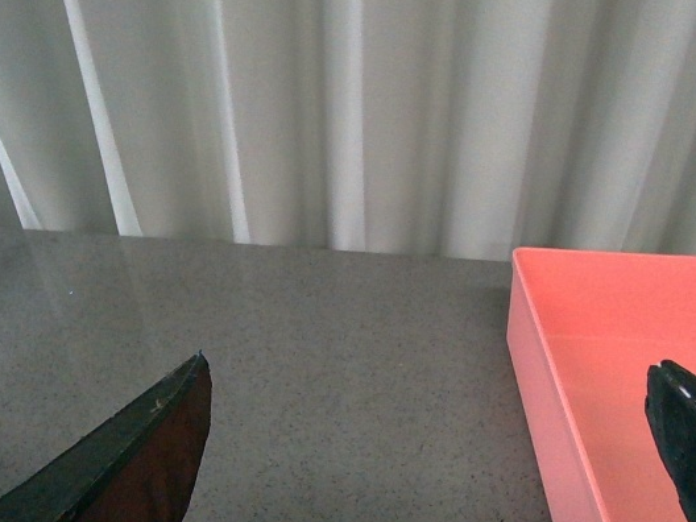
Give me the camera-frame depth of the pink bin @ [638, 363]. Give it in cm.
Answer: about 51.5 centimeters
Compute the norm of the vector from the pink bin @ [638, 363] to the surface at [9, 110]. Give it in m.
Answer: about 0.784 meters
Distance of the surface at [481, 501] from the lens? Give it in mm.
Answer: about 385 millimeters
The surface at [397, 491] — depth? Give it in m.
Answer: about 0.397 meters
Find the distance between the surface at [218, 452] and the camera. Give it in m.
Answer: about 0.432 meters
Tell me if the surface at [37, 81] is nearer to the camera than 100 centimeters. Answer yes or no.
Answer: yes
